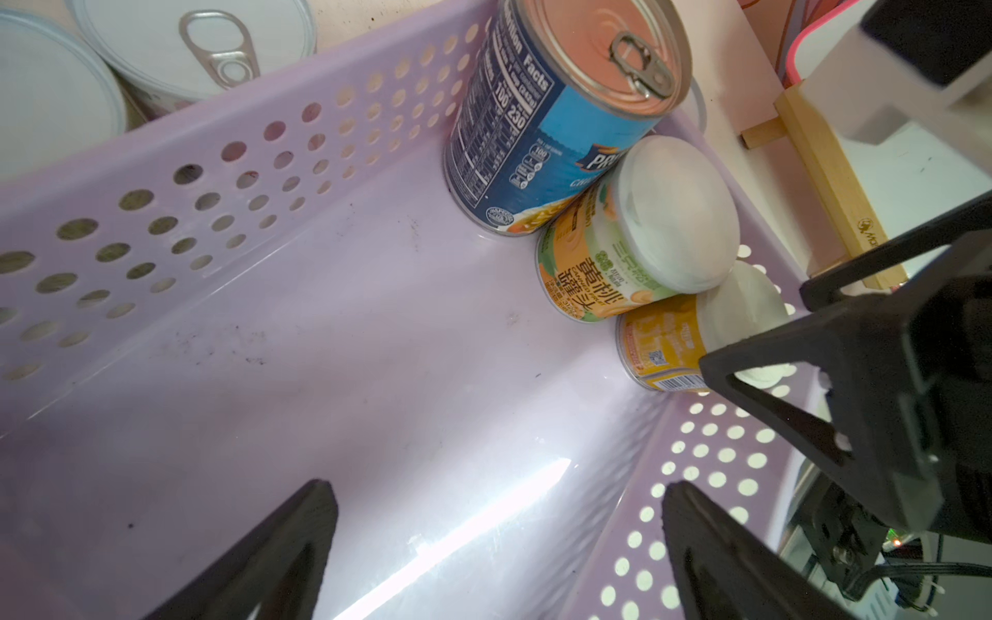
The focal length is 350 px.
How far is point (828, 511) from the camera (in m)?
0.274
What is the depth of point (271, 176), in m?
0.138
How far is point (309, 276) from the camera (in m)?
0.175
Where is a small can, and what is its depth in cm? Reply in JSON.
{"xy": [584, 72], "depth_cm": 12.6}
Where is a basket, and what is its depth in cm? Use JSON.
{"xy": [243, 345], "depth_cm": 15.8}
